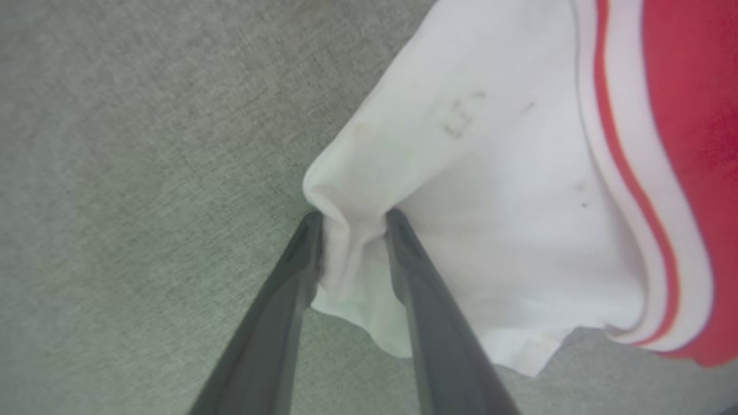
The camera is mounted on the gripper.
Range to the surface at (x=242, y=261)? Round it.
4 inches
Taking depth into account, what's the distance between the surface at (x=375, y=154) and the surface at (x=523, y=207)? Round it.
2 inches
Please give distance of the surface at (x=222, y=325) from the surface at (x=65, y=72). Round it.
4 inches
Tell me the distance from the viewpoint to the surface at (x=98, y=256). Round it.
4 inches
